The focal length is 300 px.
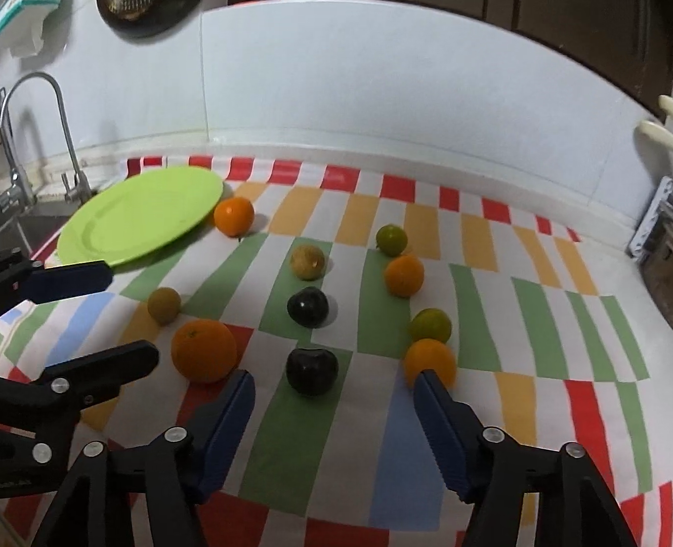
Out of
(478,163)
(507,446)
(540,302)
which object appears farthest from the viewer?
(478,163)

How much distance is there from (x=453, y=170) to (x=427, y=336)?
25.6 centimetres

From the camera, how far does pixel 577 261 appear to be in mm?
299

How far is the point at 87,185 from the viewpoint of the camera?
361 mm

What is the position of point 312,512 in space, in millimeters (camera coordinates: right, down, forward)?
(-12, 118, 117)

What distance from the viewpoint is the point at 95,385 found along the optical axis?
0.08 m

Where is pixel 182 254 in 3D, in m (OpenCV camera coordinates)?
(-0.145, -0.020, 0.260)

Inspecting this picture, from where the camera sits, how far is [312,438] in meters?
0.15

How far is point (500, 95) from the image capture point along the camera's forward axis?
11.36 inches

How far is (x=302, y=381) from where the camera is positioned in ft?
0.52

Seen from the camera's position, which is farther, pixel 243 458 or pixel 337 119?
pixel 337 119

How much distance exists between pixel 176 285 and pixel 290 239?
0.11 m

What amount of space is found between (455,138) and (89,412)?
0.46m

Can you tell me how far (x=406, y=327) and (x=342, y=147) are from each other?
10.24 inches

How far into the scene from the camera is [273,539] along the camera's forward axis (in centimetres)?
10.3

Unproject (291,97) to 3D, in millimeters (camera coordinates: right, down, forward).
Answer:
(-57, -226, 340)

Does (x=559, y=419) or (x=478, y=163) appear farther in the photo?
(x=478, y=163)

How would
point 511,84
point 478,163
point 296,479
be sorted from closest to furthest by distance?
point 296,479 < point 511,84 < point 478,163

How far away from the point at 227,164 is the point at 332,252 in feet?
0.76

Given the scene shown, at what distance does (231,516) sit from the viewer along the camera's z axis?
11.0 centimetres

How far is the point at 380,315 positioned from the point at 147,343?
15.9cm

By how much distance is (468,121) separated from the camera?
323 millimetres

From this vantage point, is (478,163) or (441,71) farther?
(478,163)
